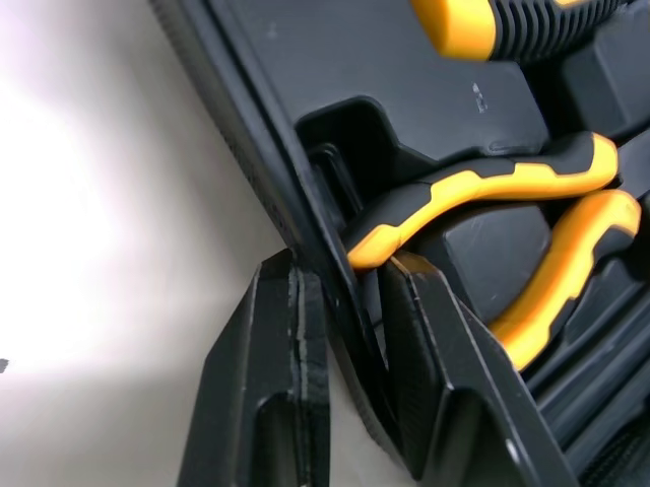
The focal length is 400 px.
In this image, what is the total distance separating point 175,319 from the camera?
93 mm

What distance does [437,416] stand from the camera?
0.061 metres

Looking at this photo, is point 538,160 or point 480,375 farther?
point 538,160

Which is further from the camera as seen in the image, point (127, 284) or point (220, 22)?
point (127, 284)

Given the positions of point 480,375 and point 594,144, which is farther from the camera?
point 594,144

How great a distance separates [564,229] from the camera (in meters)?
0.114

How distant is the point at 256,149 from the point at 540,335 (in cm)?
8.2

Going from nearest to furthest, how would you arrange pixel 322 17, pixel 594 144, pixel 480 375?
pixel 480 375 → pixel 322 17 → pixel 594 144

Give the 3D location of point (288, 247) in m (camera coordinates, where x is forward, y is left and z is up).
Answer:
(0.084, 0.008, -0.001)

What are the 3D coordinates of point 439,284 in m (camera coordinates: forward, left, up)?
(0.071, -0.020, -0.007)

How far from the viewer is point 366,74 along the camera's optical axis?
0.286 feet

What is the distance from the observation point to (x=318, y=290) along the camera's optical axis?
71mm

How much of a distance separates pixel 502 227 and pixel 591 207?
3.6 centimetres

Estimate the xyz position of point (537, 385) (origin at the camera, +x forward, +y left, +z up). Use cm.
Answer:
(10.9, -5.9, -4.0)

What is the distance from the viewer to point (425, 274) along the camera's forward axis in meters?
0.073

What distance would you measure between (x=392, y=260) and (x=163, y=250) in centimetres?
5.5

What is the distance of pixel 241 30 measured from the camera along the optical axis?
7.0cm

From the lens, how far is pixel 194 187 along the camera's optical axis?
0.099 metres

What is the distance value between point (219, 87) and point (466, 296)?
0.238ft

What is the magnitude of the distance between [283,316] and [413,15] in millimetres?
80

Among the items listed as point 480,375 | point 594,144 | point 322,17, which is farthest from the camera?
point 594,144

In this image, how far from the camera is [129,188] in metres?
0.094

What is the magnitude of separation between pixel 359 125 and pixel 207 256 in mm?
48
